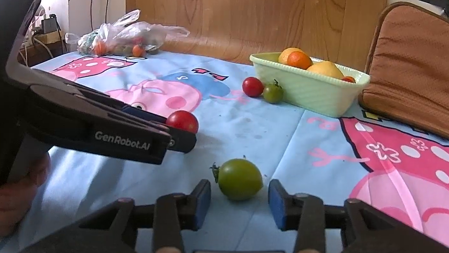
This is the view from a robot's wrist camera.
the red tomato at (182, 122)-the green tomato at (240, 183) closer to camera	The green tomato
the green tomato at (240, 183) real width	2.7 centimetres
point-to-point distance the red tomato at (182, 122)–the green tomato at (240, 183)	9.1 centimetres
